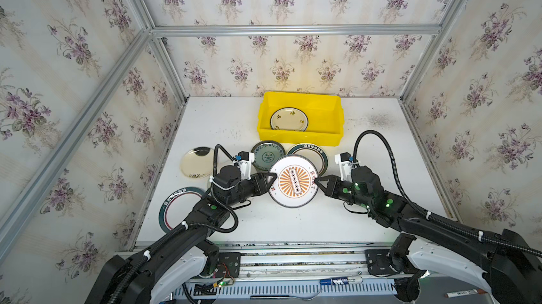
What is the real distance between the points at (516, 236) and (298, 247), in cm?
57.9
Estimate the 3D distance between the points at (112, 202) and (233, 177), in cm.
46.7
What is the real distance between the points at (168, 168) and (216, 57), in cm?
55.1
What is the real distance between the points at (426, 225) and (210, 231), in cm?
50.9
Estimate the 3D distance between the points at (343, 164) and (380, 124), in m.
0.492
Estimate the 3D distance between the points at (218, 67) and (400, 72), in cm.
91.8
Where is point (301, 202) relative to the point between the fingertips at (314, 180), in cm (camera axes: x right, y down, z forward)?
-4.6, 6.5, -3.1
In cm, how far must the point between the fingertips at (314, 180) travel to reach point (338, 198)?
10.4
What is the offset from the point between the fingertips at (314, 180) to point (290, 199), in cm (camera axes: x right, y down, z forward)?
-8.4, 5.9, -1.5
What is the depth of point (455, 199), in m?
0.936
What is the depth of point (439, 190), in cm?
94.0
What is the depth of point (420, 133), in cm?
116.4
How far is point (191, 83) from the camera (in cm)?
121.3
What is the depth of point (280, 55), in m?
1.125
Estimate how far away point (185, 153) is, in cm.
100.3
